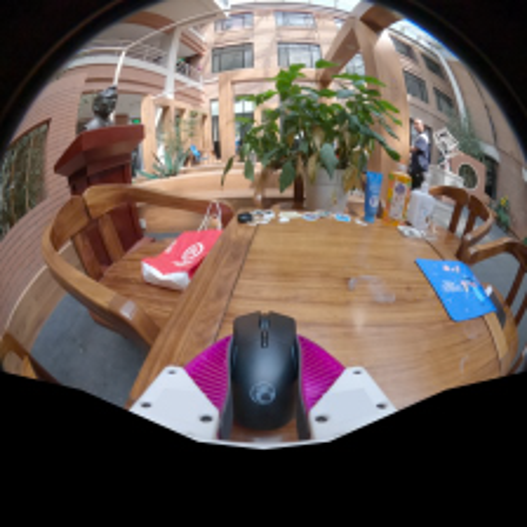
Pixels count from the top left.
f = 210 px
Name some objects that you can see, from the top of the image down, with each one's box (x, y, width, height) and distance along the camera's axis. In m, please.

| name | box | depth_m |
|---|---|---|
| green potted plant | [238, 64, 164, 145] | 0.814 |
| green potted plant | [139, 111, 63, 68] | 4.801 |
| yellow bottle | [383, 165, 29, 61] | 0.500 |
| blue tube | [365, 172, 18, 52] | 0.513 |
| white bottle | [407, 181, 28, 50] | 0.505 |
| wooden chair | [42, 184, 167, 164] | 0.699 |
| red and white bag | [141, 202, 80, 87] | 0.575 |

